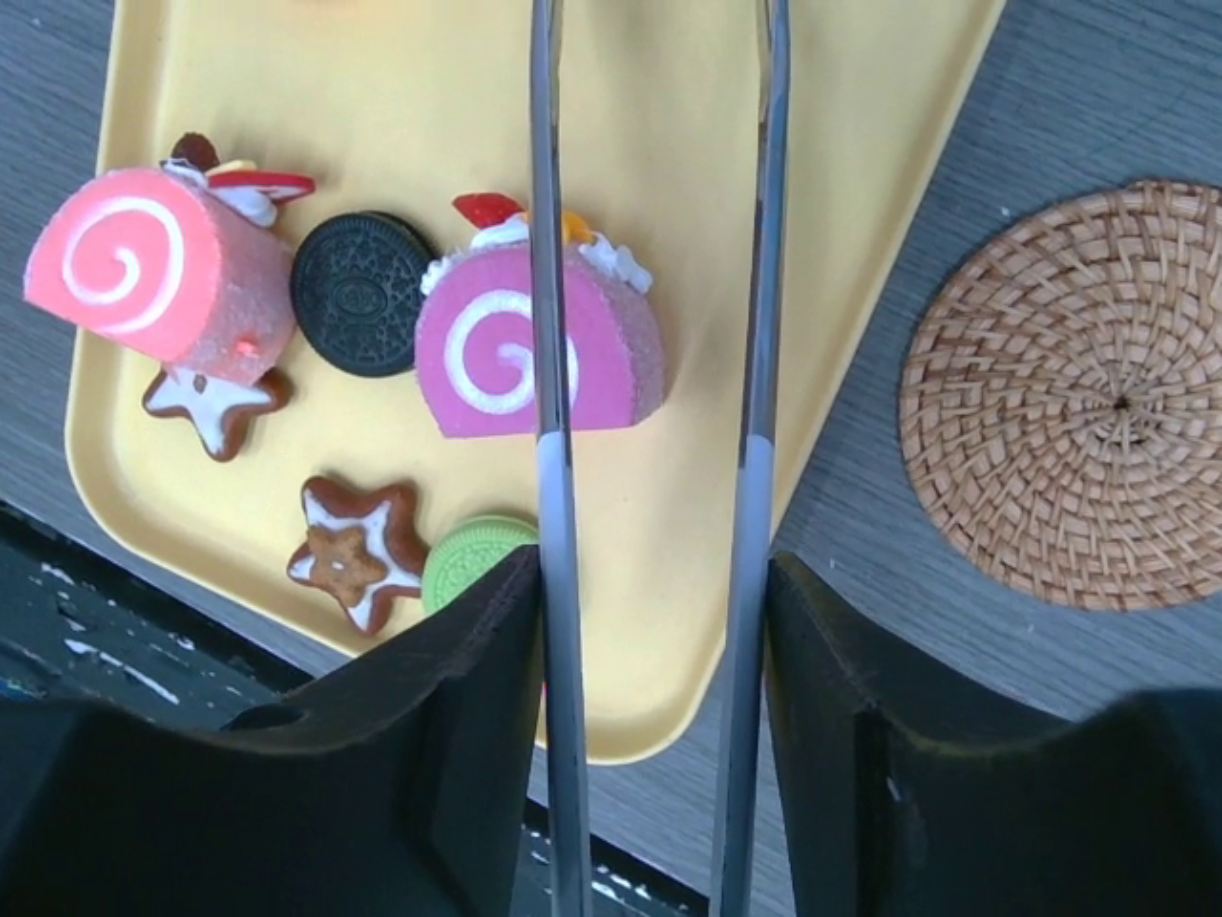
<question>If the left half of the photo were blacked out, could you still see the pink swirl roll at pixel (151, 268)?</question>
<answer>no</answer>
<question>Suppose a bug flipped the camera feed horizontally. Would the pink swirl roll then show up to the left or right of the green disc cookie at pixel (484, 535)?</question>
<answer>right</answer>
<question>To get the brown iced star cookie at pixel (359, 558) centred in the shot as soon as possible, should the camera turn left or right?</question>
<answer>left</answer>
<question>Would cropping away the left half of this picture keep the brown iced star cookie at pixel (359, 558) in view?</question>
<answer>no</answer>
